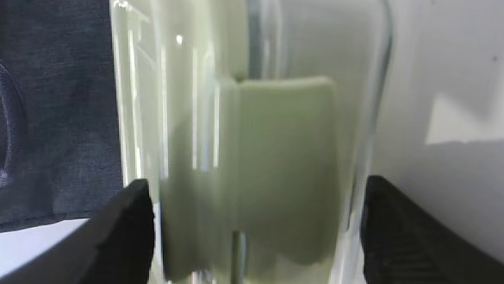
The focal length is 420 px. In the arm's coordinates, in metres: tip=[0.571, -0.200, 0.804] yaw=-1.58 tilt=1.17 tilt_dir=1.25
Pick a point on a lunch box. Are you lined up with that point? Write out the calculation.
Lunch box: at (247, 150)
Where the gripper would land if it went straight down: (254, 206)
Gap right in the image: about 0.032 m
Gap up in the image: about 0.023 m
Image right, in the arm's axes = (cos(yaw), sin(yaw)) = (cos(-1.58), sin(-1.58)) = (-0.009, -1.000)
Image up, in the arm's axes = (-sin(yaw), cos(yaw)) = (1.000, -0.009)
Move = gap right * image right + gap up * image up = 0.032 * (-0.009, -1.000) + 0.023 * (1.000, -0.009) = (0.023, -0.032) m
New position = tip + move = (0.571, -0.200) + (0.023, -0.032) = (0.594, -0.232) m
Distance to move = sqrt(0.023^2 + (-0.032)^2) = 0.039 m
Lined up (within 0.02 m)? 0.039 >= 0.02, so no
